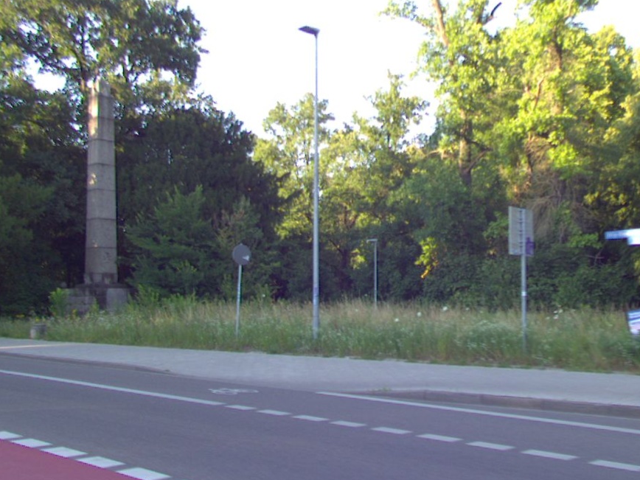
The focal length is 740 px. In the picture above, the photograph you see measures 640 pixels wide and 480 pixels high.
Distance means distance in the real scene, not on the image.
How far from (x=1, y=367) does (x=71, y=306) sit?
1687 centimetres

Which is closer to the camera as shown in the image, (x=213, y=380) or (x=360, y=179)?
(x=213, y=380)

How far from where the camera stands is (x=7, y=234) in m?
31.1

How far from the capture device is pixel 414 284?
44.4m

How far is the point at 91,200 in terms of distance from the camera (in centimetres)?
3632

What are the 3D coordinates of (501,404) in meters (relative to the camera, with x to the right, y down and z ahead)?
(2.80, 2.47, 11.16)

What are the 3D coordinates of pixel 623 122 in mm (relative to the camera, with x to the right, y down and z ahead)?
(19646, -7404, 47155)

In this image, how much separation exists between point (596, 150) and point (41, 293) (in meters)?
30.6

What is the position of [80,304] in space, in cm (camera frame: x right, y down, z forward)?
(-1099, 291, 3436)

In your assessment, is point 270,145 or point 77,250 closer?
point 77,250

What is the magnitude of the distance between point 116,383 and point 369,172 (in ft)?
151

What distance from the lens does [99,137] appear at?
3652 centimetres

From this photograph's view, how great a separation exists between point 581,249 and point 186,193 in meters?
19.3

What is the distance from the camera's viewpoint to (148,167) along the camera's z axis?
37.8m

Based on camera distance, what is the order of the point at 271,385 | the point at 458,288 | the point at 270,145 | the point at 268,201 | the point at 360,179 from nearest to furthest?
the point at 271,385, the point at 458,288, the point at 268,201, the point at 360,179, the point at 270,145

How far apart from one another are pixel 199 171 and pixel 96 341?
14.0 meters

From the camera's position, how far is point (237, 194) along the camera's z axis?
40162 mm

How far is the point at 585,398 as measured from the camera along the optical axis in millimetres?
10765

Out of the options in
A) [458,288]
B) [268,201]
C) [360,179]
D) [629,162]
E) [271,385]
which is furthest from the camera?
[360,179]

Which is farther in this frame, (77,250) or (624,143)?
(624,143)

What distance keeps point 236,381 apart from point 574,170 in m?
20.7

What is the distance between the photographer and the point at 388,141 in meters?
61.4

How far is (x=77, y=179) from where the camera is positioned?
38.7 m
